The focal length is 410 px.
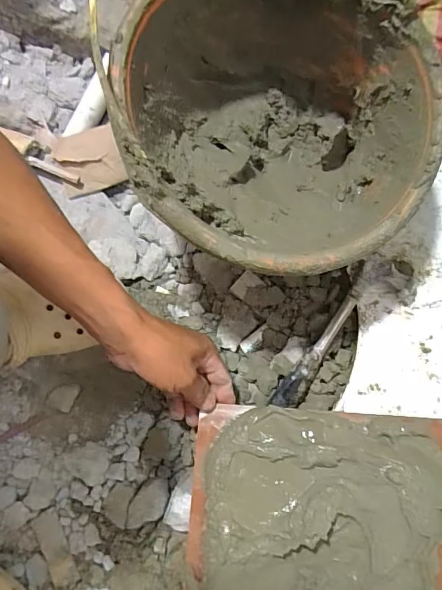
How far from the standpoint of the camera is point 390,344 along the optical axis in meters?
0.437

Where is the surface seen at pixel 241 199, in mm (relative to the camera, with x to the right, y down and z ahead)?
(21, -97, 418)

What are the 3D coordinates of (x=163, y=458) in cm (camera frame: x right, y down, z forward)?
(-6.5, 18.6, 47.6)

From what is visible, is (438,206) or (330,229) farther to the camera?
(438,206)

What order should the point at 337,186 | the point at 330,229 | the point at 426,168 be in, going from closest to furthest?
the point at 426,168 < the point at 330,229 < the point at 337,186

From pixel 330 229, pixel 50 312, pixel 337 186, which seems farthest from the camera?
pixel 50 312

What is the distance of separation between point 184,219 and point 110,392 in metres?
0.284

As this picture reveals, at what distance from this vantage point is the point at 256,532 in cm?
38.1

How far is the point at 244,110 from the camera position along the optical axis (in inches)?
18.87

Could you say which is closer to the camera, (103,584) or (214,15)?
(214,15)

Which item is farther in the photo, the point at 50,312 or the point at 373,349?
the point at 50,312

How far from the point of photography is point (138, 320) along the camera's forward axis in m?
0.363

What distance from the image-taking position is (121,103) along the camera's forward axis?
33.2 cm

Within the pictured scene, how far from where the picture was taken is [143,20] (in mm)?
331

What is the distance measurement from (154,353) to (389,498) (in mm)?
249

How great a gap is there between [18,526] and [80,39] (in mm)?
613

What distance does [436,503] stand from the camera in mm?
365

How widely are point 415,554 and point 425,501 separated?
0.045 metres

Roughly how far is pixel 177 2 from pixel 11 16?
347 mm

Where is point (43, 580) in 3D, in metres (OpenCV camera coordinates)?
(-0.192, 0.310, 0.461)

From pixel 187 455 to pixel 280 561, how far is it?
0.488ft

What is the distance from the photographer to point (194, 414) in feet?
1.462

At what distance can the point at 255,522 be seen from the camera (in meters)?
0.383
